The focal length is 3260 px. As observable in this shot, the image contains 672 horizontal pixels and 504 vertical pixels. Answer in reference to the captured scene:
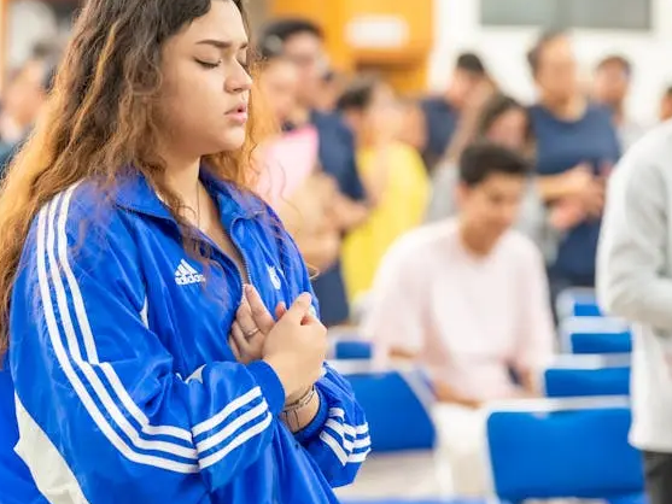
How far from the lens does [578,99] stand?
1408 cm

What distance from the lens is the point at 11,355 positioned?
374cm

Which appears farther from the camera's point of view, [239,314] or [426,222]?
[426,222]

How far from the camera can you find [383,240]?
1491 centimetres

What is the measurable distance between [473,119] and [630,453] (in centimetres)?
498

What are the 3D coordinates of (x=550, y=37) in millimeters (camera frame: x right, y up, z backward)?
(921, 919, -14035)

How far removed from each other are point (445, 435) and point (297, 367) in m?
5.27

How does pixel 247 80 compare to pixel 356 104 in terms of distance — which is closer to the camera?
pixel 247 80

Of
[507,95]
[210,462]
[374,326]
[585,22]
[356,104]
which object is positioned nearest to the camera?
[210,462]

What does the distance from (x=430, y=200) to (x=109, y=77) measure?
1004 centimetres

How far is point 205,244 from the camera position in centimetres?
388

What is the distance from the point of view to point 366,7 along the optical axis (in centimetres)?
2856

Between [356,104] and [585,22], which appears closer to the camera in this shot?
[356,104]

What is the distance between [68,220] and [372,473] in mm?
5455

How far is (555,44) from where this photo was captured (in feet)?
45.0

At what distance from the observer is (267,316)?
385cm

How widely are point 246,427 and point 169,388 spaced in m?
0.10

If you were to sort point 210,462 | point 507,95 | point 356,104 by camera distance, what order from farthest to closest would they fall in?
point 356,104
point 507,95
point 210,462

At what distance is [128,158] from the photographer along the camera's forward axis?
12.5 ft

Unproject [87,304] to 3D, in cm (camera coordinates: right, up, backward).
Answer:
(-28, -6, -363)

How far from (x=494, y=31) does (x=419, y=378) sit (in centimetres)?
2072

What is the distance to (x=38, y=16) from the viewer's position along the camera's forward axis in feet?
96.1

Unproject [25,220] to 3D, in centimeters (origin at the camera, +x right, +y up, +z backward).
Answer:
(-37, 4, -388)
